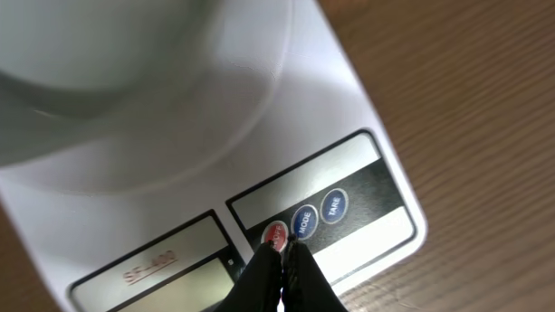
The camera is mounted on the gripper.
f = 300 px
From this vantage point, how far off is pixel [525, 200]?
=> Close to 5.8in.
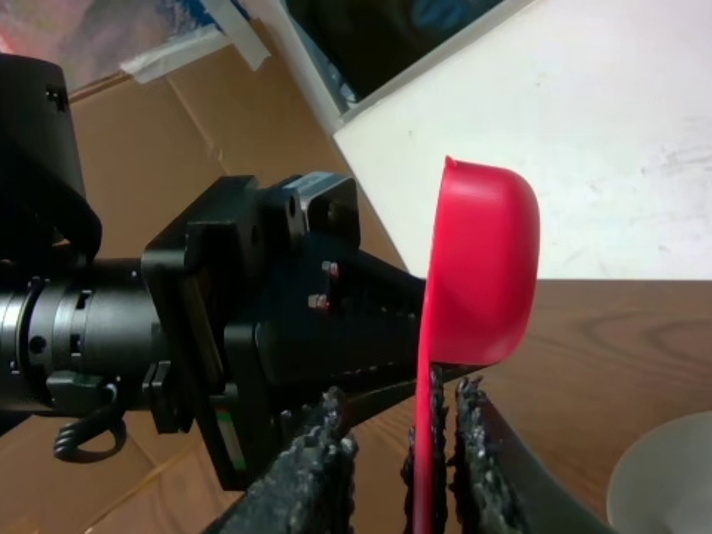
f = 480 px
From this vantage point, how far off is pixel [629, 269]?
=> Close to 23.1in.
